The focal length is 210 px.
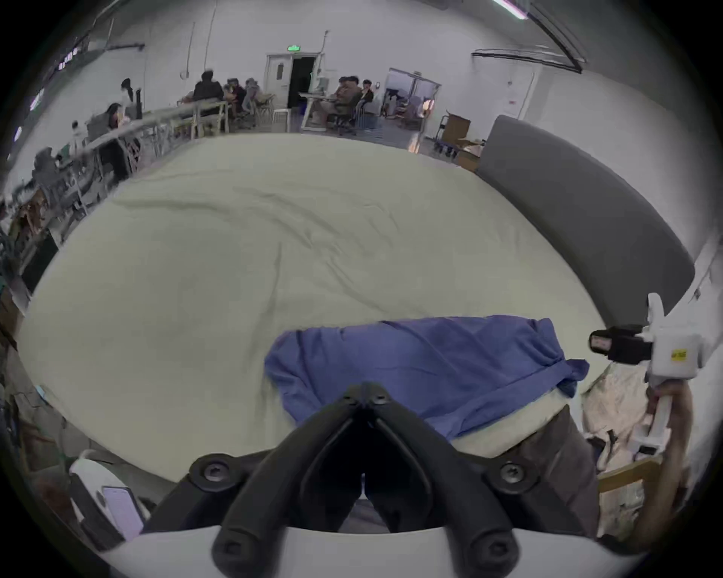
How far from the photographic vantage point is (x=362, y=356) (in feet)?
0.800

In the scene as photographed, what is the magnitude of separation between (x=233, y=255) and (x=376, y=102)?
6.680 metres

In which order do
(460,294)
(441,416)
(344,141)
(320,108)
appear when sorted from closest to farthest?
(441,416) → (460,294) → (344,141) → (320,108)

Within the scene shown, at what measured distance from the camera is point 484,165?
116.2cm

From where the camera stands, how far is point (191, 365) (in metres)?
0.194

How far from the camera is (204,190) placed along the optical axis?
43.8cm

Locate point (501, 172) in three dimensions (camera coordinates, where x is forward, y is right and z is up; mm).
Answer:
(1029, 873, 735)

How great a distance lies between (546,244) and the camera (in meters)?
0.750

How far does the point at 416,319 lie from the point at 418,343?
0.047 meters

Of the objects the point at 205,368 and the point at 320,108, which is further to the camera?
the point at 320,108

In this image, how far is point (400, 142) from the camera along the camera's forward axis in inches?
165.25

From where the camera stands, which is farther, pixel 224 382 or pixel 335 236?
pixel 335 236

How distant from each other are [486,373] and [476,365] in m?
0.021

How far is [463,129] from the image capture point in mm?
3969

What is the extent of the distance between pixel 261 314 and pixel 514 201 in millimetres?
1347

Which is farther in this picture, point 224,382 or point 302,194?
point 302,194

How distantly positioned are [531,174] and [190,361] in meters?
1.474

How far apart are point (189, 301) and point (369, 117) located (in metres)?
6.112

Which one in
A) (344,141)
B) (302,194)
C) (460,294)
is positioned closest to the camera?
(460,294)

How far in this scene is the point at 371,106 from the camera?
4328mm

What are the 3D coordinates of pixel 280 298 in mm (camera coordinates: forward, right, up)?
(285, -113, -12)

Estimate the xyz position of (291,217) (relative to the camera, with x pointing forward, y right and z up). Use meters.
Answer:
(0.412, -0.146, 0.149)

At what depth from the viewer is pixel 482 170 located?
3.894 ft
